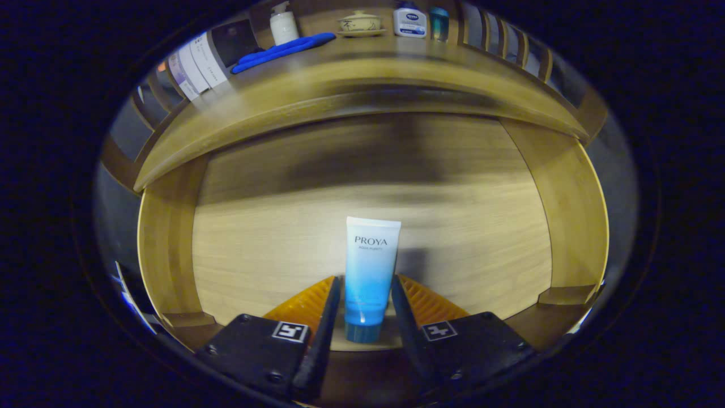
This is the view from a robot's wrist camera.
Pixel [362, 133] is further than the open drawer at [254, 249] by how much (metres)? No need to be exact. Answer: About 0.04 metres.
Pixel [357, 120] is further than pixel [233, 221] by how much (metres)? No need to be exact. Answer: About 0.04 metres.
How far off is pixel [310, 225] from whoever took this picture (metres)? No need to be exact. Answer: About 0.17 metres.
